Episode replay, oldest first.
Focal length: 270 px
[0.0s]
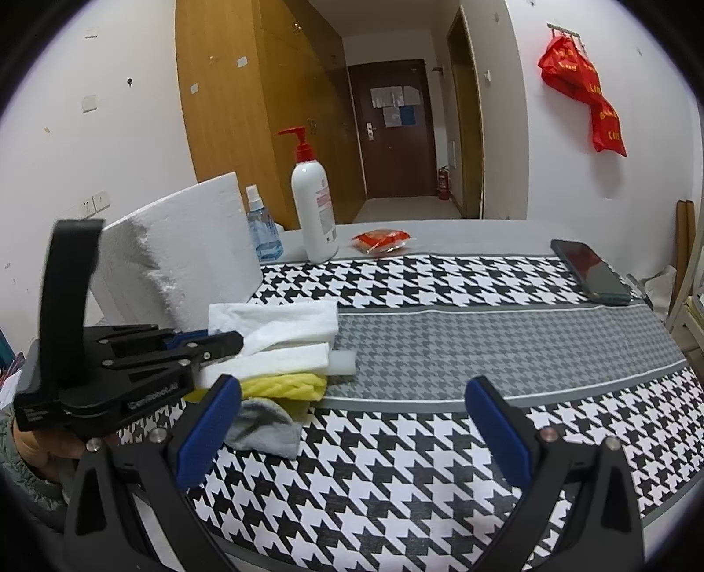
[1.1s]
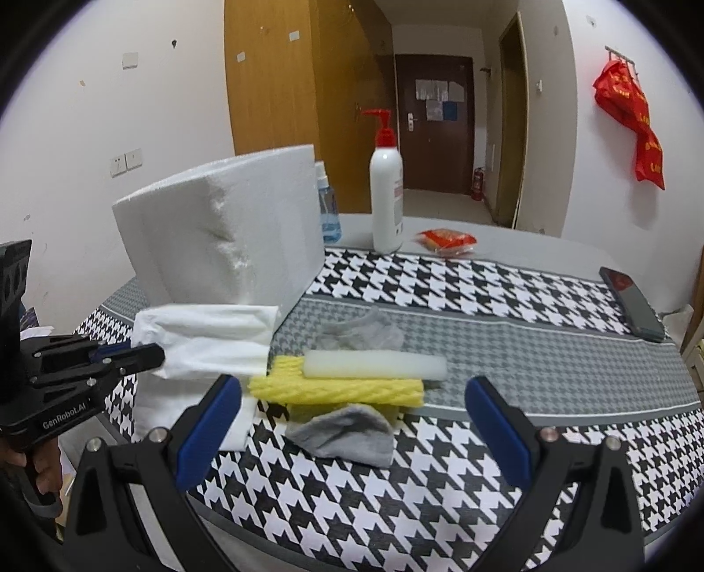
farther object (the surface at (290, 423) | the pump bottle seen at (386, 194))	pump bottle seen at (386, 194)
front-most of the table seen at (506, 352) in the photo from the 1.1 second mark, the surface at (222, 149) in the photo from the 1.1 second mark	table seen at (506, 352) in the photo from the 1.1 second mark
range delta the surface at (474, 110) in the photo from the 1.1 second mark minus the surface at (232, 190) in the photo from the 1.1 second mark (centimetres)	244
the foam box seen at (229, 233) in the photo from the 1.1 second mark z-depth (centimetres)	17
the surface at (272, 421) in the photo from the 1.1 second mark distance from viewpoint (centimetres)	18
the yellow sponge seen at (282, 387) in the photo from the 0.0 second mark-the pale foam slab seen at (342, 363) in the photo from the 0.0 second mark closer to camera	yellow sponge
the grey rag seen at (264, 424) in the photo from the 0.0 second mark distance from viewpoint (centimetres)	16
